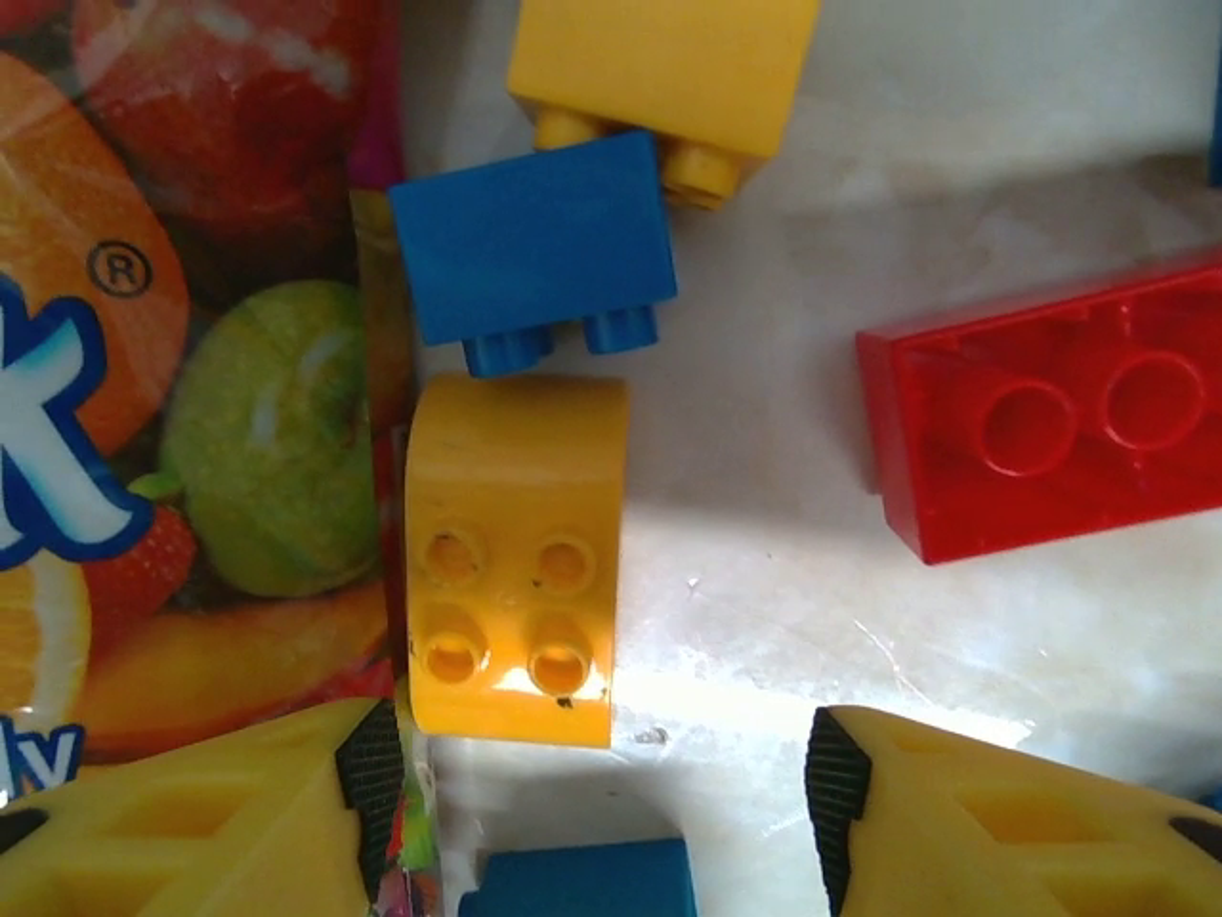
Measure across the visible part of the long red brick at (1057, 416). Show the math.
True size ≈ 3.3 cm
Endpoints: (1034, 297), (1081, 533)
Size in pixels = √((1081 − 1034)² + (533 − 297)²) = 241 px
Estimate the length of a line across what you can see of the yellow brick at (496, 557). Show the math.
True size ≈ 3.0 cm
Endpoints: (404, 552), (620, 564)
Size in pixels = √((620 − 404)² + (564 − 552)²) = 216 px
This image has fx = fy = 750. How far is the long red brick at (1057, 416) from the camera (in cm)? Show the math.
Distance from the camera = focal length × true size ÷ size in pixels = 750 × 3.3 ÷ 241 = 10.3 cm
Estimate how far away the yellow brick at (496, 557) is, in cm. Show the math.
Distance from the camera = focal length × true size ÷ size in pixels = 750 × 3.0 ÷ 216 = 10.4 cm
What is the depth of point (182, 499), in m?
0.087
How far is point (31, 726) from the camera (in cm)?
8.4
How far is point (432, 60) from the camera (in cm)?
11.2
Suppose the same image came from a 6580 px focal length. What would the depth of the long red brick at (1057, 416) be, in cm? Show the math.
Distance from the camera = focal length × true size ÷ size in pixels = 6580 × 3.3 ÷ 241 = 90.1 cm
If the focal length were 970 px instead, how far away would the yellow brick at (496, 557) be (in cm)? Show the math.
Distance from the camera = focal length × true size ÷ size in pixels = 970 × 3.0 ÷ 216 = 13.5 cm
